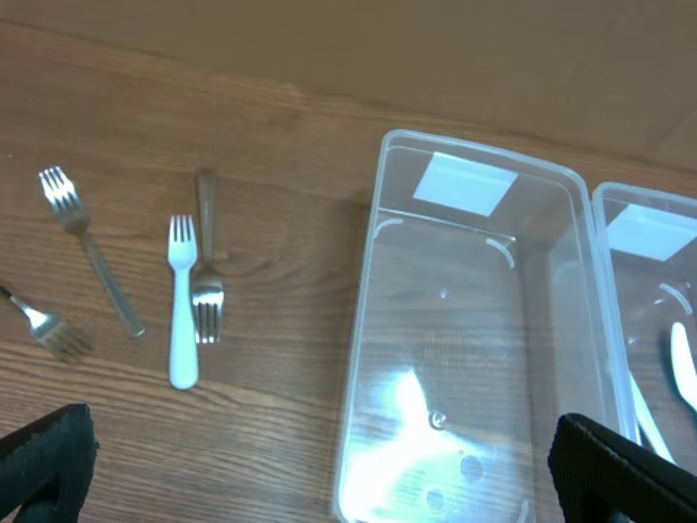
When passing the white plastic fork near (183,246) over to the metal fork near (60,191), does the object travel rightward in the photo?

No

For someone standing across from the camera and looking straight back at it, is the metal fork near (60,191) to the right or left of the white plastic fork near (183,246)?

Right

